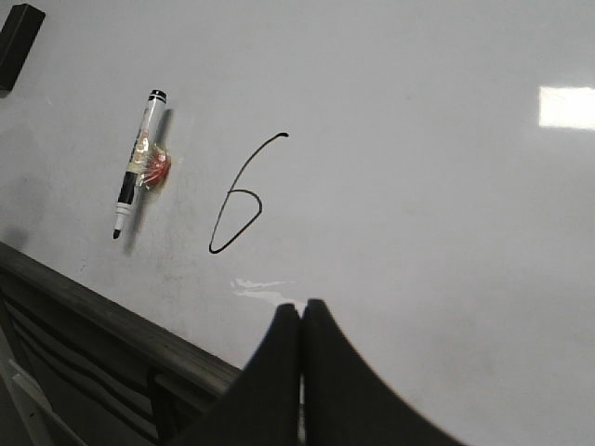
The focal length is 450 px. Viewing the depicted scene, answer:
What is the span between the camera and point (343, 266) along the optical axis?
294 mm

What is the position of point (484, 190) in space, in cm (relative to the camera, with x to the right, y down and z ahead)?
(10.5, -1.3, 26.1)

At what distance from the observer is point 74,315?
0.455 meters

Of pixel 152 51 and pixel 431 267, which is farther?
pixel 152 51

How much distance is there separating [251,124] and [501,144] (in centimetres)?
19.6

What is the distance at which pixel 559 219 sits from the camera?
0.781 ft

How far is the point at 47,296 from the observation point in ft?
1.530

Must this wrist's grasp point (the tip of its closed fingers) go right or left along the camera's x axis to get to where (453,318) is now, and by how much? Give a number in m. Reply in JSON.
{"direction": "right", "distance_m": 0.083}

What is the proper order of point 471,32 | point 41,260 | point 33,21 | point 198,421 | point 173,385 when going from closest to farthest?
1. point 198,421
2. point 471,32
3. point 173,385
4. point 41,260
5. point 33,21

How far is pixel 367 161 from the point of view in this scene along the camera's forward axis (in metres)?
0.307

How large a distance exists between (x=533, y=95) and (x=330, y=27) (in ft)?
0.564

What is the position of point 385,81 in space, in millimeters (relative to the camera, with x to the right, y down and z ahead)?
(59, -92, 319)

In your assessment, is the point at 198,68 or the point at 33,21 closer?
the point at 198,68

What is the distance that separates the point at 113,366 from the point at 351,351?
1.373ft

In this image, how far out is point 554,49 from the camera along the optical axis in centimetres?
26.6

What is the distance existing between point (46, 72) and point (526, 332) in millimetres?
640

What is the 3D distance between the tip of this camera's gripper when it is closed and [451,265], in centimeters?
16.4

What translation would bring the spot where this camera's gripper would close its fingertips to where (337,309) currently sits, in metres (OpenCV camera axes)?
(0.022, 0.029, 0.171)

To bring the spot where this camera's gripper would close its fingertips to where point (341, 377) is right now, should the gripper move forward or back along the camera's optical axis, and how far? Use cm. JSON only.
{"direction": "back", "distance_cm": 3.9}

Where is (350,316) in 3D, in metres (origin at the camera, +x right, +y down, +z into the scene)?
(0.031, 0.064, 0.283)

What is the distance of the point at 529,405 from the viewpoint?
22.6 centimetres

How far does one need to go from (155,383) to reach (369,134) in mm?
267

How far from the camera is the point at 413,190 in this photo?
0.927ft

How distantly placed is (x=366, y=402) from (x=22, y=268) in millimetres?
519

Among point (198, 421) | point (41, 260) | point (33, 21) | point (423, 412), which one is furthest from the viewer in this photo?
point (33, 21)

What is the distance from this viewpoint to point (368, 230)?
29.1 centimetres

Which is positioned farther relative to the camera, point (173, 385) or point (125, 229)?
point (125, 229)
